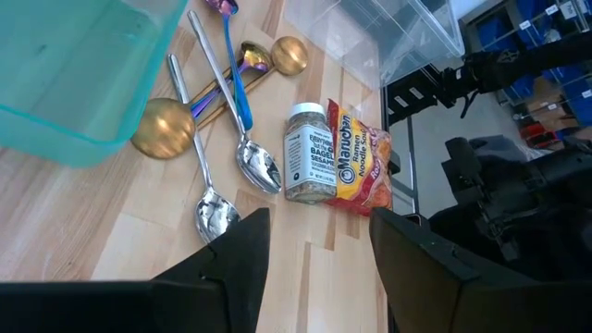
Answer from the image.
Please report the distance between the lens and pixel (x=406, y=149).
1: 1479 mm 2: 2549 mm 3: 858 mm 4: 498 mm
2

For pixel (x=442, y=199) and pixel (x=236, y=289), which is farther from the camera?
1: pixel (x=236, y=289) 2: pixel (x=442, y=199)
2

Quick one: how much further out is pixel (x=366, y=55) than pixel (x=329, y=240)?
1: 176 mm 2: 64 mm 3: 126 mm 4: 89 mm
3

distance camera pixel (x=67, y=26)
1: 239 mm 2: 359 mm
1

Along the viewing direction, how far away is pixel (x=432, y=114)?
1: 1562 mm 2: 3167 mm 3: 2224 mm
2

